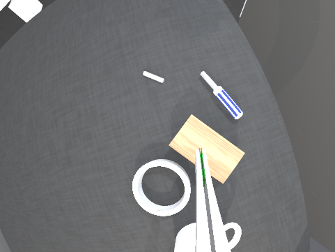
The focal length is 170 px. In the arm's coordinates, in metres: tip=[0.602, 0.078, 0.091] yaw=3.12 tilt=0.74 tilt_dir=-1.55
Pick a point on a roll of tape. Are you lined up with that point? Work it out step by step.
Roll of tape: at (152, 205)
Going straight down, the gripper lands at: (195, 148)
Error right in the picture ≈ -0.073 m
Error up in the picture ≈ -0.100 m
Picture right, in the arm's axes = (cos(yaw), sin(yaw)) = (cos(3.12), sin(3.12)) = (-1.000, 0.022)
Picture up, in the arm's axes = (-sin(yaw), cos(yaw)) = (-0.022, -1.000)
Move = error right × picture right + error up × picture up = -0.073 × (-1.000, 0.022) + (-0.100) × (-0.022, -1.000) = (0.075, 0.098) m
New position = tip + move = (0.602, 0.078) + (0.075, 0.098) = (0.677, 0.176) m
Length of the move = √(0.075² + 0.098²) = 0.123 m
Lined up (within 0.02 m)? 0.123 ≥ 0.02, so no
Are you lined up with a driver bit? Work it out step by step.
Driver bit: at (153, 77)
Going straight down, the gripper lands at: (195, 148)
Error right in the picture ≈ -0.072 m
Error up in the picture ≈ 0.121 m
Picture right, in the arm's axes = (cos(yaw), sin(yaw)) = (cos(3.12), sin(3.12)) = (-1.000, 0.022)
Picture up, in the arm's axes = (-sin(yaw), cos(yaw)) = (-0.022, -1.000)
Move = error right × picture right + error up × picture up = -0.072 × (-1.000, 0.022) + 0.121 × (-0.022, -1.000) = (0.069, -0.123) m
New position = tip + move = (0.602, 0.078) + (0.069, -0.123) = (0.671, -0.045) m
Length of the move = √(0.069² + (-0.123)²) = 0.141 m
Lined up (within 0.02 m)? 0.141 ≥ 0.02, so no
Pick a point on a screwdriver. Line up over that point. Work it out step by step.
Screwdriver: at (224, 98)
Going straight down, the gripper lands at: (195, 148)
Error right in the picture ≈ 0.048 m
Error up in the picture ≈ 0.079 m
Picture right, in the arm's axes = (cos(yaw), sin(yaw)) = (cos(3.12), sin(3.12)) = (-1.000, 0.022)
Picture up, in the arm's axes = (-sin(yaw), cos(yaw)) = (-0.022, -1.000)
Move = error right × picture right + error up × picture up = 0.048 × (-1.000, 0.022) + 0.079 × (-0.022, -1.000) = (-0.050, -0.078) m
New position = tip + move = (0.602, 0.078) + (-0.050, -0.078) = (0.552, 0.000) m
Length of the move = √((-0.050)² + (-0.078)²) = 0.093 m
Already lined up (within 0.02 m)? 0.093 ≥ 0.02, so no
